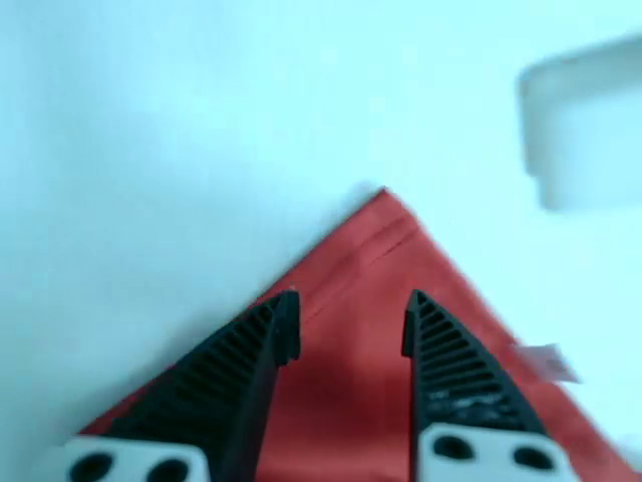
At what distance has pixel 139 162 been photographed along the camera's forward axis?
0.158 metres

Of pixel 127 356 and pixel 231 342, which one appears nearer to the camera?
pixel 231 342

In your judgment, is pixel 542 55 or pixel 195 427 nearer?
pixel 195 427

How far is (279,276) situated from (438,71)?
0.088 m

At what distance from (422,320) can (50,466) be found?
8.2 centimetres

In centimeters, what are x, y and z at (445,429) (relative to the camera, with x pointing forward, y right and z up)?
(7.9, 2.2, -3.3)

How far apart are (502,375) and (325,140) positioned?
95mm

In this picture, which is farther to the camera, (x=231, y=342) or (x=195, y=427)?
(x=231, y=342)

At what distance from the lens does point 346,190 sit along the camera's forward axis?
6.12 inches

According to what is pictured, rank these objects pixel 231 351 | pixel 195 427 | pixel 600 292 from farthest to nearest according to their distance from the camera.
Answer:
1. pixel 600 292
2. pixel 231 351
3. pixel 195 427

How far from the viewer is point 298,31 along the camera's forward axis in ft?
0.506

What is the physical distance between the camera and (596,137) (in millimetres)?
153

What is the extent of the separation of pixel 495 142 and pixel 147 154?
11.9cm

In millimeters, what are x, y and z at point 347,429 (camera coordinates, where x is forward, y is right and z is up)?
(156, 9, -65)

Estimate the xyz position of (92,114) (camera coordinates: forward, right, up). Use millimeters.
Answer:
(158, -79, 43)

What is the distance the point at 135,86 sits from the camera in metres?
0.157

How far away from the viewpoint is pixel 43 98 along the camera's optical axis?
0.519ft

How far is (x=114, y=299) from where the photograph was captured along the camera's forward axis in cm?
15.7

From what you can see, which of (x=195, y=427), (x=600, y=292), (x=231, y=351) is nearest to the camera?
(x=195, y=427)

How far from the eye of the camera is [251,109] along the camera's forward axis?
6.16 inches

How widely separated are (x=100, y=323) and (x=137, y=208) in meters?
0.042

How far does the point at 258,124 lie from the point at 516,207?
9.3cm

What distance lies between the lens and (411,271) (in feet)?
0.510
